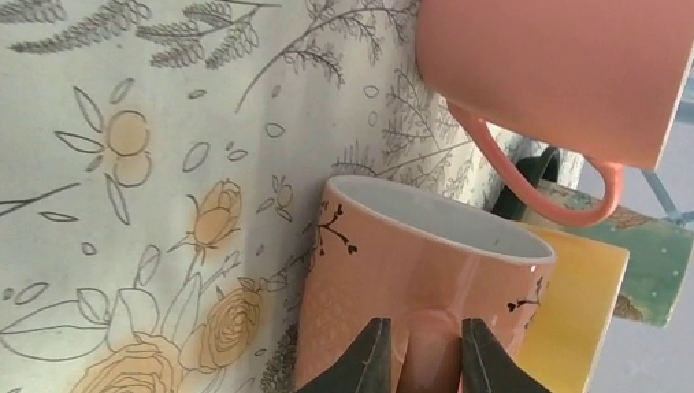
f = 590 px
1. Work out how far the surface at <296, 343> is from the camera's viewpoint. Use centimeters. Just the number.
22.3
2. For the surface at <89, 359> and the surface at <650, 285>, which is farther from the camera?
surface at <650, 285>
3. What's the distance between the surface at <650, 285> and the surface at <296, 343> (centimeters)? Just the number.
27.1
4. Compare the depth of the surface at <654, 344> and the surface at <148, 332>. Which is farther?
surface at <654, 344>
5. How far is it from the surface at <654, 344> over to the surface at <148, 332> (centimeters)? Just the number.
83.4
6. Calculate the distance from the surface at <89, 359> to the surface at <192, 227>. Use centimeters. Just the number.
3.9
